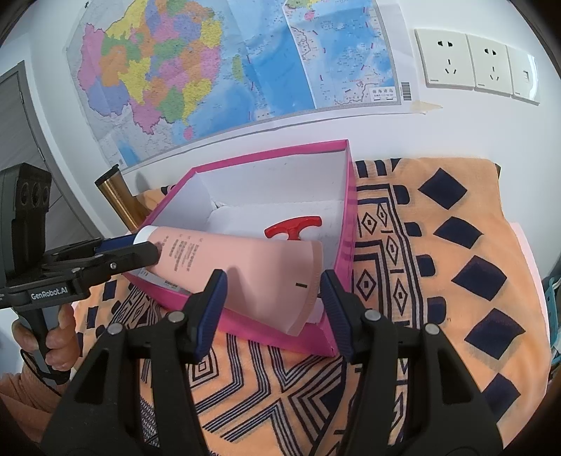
Need to know the nearer one: the brass cylinder at x=117, y=200 or the orange patterned cloth at x=438, y=263.
=> The orange patterned cloth is nearer.
Along the camera's optical axis, how much farther is point x=161, y=56 than point x=421, y=123?
=> That's about 6.0 cm.
Tell me if point x=391, y=75 is beyond 9 cm from the camera. (Y/N)
=> Y.
what is distance of point x=275, y=373 to the camera
=> Roughly 17.7 cm from the viewpoint.
